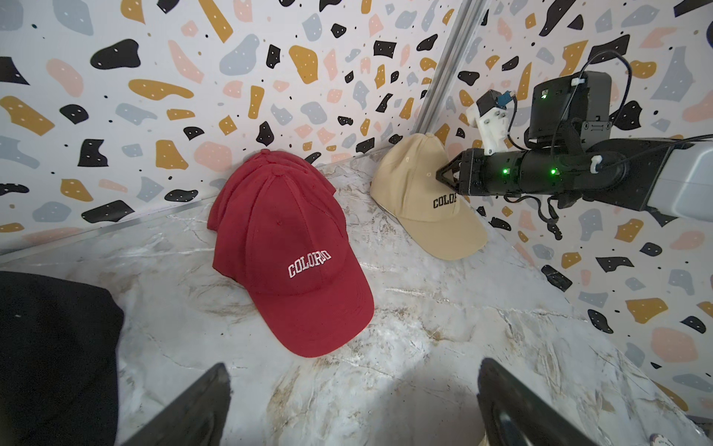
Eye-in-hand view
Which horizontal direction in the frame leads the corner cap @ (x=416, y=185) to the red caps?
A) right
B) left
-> B
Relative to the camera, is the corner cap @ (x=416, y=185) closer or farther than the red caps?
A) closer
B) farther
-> B
